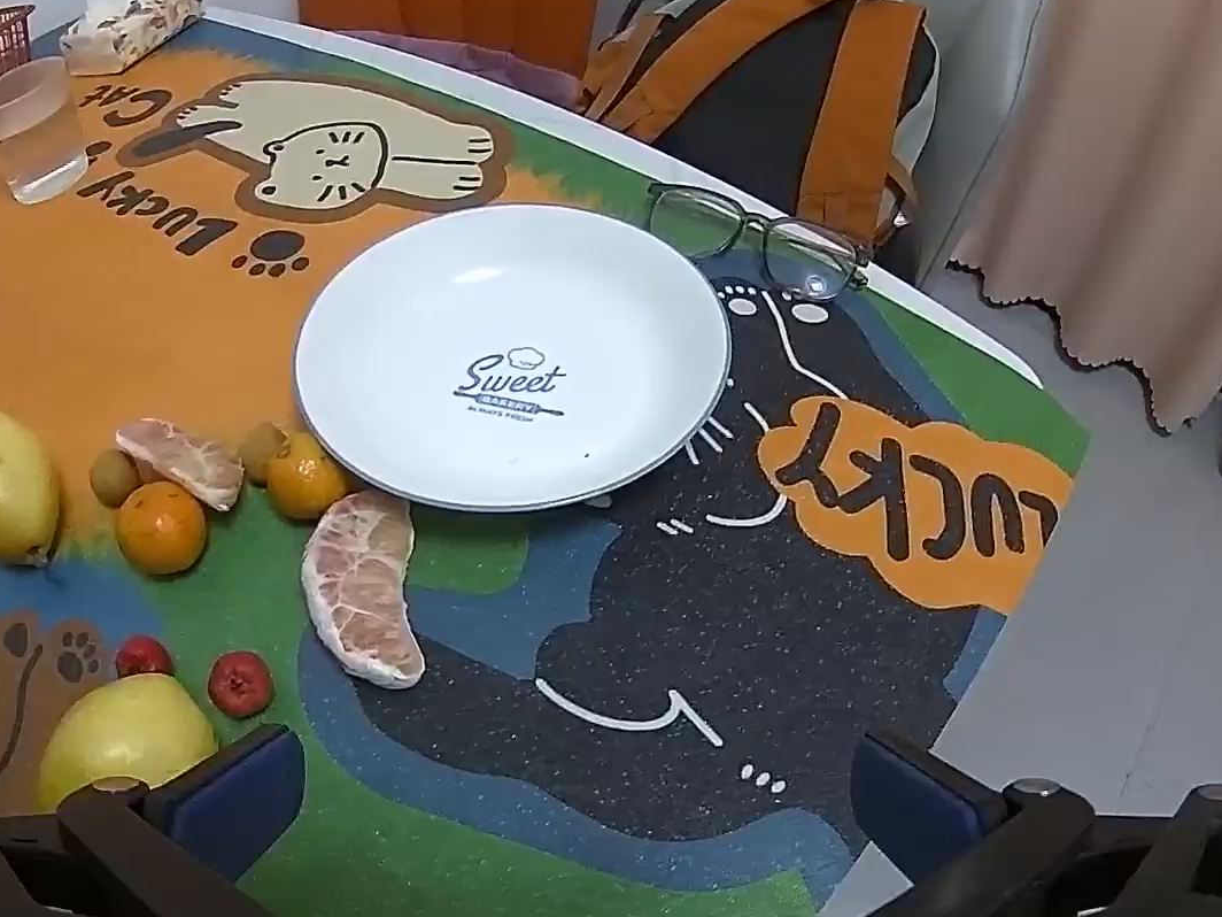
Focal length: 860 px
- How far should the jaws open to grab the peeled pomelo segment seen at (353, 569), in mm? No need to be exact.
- 40 mm
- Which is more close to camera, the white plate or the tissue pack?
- the white plate
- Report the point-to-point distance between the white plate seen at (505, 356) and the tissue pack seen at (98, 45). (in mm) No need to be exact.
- 629 mm
